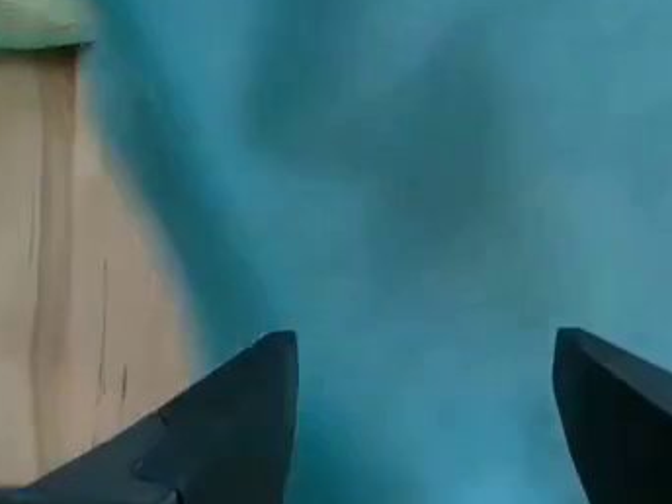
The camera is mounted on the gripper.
Q: In which direction and by how much should the end effector translate sideways to align with the blue cloth near (497, 149) in millimetres?
A: Right: 23 millimeters.
Q: How far forward, along the gripper's axis, is the blue cloth near (497, 149) from the tips of the jaws in millimetres?
A: 70 millimeters.
Q: Would you say the end effector should go up or down, in its camera view, to point directly at the blue cloth near (497, 149)?
A: Up.
